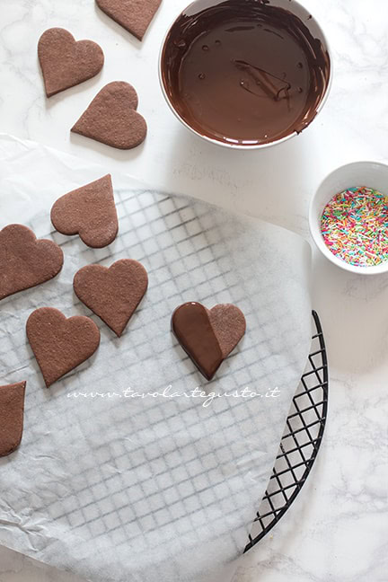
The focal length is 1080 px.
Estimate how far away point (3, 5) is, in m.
0.926
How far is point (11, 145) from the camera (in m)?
0.898
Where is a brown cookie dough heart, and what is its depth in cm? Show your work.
Location: (208, 333)
Edges: (178, 307), (229, 353)
Size in the image = √((229 - 178)² + (353 - 307)²) = 69 px
Actual size ≈ 5.6 cm
Depth = focal length × actual size / size in the image = 1080 × 5.6 / 69 = 87.7 cm
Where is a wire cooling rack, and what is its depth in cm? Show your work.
Location: (296, 439)
Edges: (246, 551), (316, 313)
Size in the image = √((316 - 246)² + (551 - 313)²) = 248 px
Actual size ≈ 20.7 cm
Depth = focal length × actual size / size in the image = 1080 × 20.7 / 248 = 90.1 cm
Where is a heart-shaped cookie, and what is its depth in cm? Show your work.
Location: (60, 341)
Edges: (26, 329), (93, 352)
Size in the image = √((93 - 26)² + (352 - 329)²) = 71 px
Actual size ≈ 5.8 cm
Depth = focal length × actual size / size in the image = 1080 × 5.8 / 71 = 88.2 cm
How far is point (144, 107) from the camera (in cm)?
91.7
